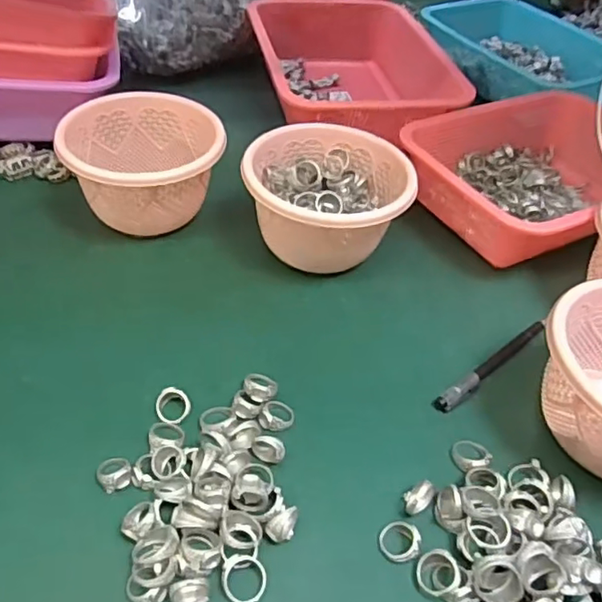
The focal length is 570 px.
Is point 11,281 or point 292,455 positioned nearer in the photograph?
point 292,455

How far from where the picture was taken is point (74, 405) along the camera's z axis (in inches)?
16.12

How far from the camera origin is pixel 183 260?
0.531 meters

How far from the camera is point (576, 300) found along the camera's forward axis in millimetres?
409

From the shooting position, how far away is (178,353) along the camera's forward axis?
1.503 feet

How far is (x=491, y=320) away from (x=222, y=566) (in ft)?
1.004

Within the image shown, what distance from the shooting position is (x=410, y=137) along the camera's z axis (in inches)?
23.18

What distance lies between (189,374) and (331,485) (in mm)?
139

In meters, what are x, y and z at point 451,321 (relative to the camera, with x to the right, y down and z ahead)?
(0.129, 0.017, 0.501)

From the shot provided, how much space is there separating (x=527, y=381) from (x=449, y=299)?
10.2 centimetres

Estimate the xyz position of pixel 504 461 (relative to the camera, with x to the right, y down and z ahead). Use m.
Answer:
(0.141, 0.112, 0.408)

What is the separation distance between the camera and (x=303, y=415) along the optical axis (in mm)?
424

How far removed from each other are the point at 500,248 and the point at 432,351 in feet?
0.482

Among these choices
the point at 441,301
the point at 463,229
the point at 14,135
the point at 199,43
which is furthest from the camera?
the point at 199,43

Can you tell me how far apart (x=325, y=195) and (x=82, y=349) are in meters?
0.252

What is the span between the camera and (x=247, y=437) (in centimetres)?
39.6

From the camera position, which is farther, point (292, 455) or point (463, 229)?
point (463, 229)

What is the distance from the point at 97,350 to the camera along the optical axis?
451 mm

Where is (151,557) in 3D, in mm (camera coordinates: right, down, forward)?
(-87, 148, 322)

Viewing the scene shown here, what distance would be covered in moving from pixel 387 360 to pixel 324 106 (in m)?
0.412

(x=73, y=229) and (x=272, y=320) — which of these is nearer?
(x=272, y=320)

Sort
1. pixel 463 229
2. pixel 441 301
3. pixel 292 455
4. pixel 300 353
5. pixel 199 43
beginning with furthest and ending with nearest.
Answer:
pixel 199 43 > pixel 463 229 > pixel 441 301 > pixel 300 353 > pixel 292 455

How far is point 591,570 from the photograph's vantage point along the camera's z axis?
0.334 meters
